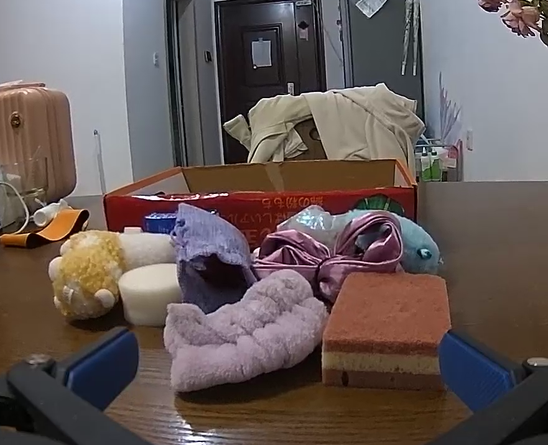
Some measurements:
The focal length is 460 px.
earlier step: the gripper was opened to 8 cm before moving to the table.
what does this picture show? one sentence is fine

a robot gripper faces a pile of soft items on a wooden table, with an open red box behind them.

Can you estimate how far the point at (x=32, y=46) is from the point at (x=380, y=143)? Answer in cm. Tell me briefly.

About 282.0 cm.

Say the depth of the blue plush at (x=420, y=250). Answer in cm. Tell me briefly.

I'd say 34.9 cm.

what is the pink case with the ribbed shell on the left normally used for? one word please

travel

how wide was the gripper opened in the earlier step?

8 cm

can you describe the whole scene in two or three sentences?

a bunch of soft things, including plush toys, fuzzy fabric and a layered block, sit on a brown wooden table in front of an open red box. behind the table there's a chair with a beige garment draped over it and a dark door with a paper stuck on it. a pink suitcase stands on the left and some pink flowers poke in at the top right.

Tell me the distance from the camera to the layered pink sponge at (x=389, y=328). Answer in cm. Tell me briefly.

I'd estimate 24.1 cm.

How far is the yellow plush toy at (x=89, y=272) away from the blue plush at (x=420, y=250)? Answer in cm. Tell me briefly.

That's roughly 25.6 cm.

